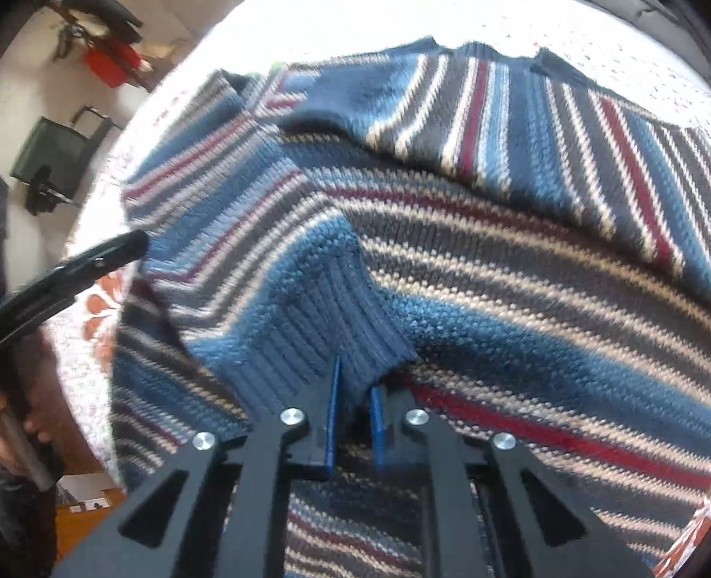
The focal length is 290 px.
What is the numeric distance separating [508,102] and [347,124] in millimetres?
107

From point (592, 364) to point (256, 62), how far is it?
489 millimetres

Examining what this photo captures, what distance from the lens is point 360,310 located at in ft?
0.43

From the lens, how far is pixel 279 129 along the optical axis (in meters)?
0.19

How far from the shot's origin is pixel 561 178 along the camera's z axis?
0.11 meters

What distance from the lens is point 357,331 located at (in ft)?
0.42

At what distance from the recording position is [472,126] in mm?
134

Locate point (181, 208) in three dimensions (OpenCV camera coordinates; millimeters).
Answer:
(-142, -66, 195)

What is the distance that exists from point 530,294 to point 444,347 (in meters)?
0.05

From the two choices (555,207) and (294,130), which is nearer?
(555,207)

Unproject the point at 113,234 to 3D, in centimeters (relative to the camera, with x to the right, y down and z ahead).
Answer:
(-32.8, -7.6, 27.9)

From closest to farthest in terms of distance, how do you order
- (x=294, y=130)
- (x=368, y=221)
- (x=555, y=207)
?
(x=555, y=207)
(x=368, y=221)
(x=294, y=130)

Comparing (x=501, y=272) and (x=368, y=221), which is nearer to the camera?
(x=501, y=272)

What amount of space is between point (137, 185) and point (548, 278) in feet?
1.12

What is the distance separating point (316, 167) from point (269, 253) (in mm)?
64

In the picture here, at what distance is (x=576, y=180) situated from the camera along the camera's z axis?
0.10m

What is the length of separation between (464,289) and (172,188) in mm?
245

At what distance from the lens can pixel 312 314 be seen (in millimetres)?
136

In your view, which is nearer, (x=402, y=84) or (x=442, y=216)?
(x=442, y=216)

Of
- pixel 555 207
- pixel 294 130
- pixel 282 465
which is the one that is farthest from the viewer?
pixel 294 130

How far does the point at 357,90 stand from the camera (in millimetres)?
174

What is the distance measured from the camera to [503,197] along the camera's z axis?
120 mm

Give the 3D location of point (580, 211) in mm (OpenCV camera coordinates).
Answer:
(107, -37, 101)
